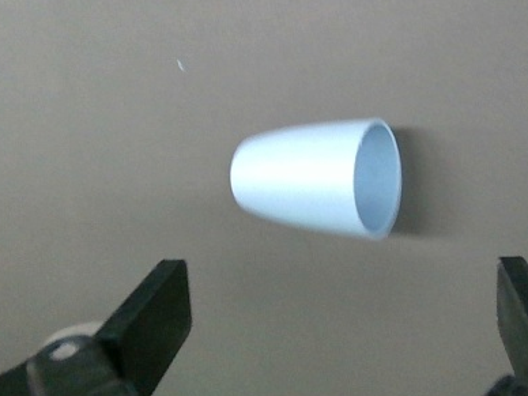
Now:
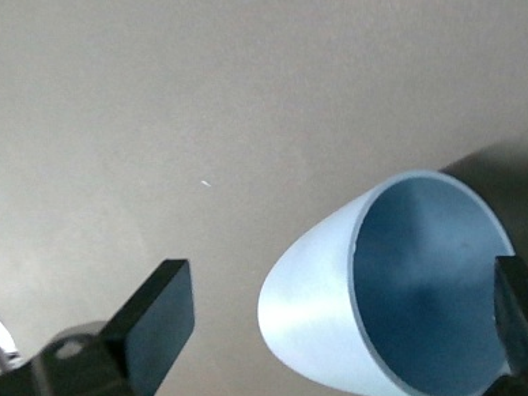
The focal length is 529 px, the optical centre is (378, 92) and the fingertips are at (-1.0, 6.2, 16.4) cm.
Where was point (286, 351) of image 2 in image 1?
[258, 203]
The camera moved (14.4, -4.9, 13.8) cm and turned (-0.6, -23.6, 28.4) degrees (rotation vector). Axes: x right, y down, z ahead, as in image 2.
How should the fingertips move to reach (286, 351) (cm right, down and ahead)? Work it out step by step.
In image 1: (258, 203)
Lens distortion: small
With the camera's turn undone = (258, 203) rotated by (0.6, 23.6, -28.4) degrees = (537, 189)
Disparity in x = 537 - 286 = 251 px
Pixels from centre = 537 - 378 = 159 px
Depth = (focal length * move right - pixels from centre * move ahead) / disparity = (529 * 14.4 - 159 * 13.8) / 251 = (7617.6 - 2194.2) / 251 = 5423.4 / 251 = 21.6 cm
Right of the camera = (x - centre x) * depth / focal length = (286 - 378) * 21.6 / 529 = -3.8 cm
Down from the camera = (y - centre y) * depth / focal length = (351 - 92) * 21.6 / 529 = 10.6 cm
From the fingertips = (right, down, depth) - fingertips = (-3.8, 10.6, 21.6) - (-1.0, 6.2, 16.4) = (-2.8, 4.4, 5.2) cm
Between the fingers? no
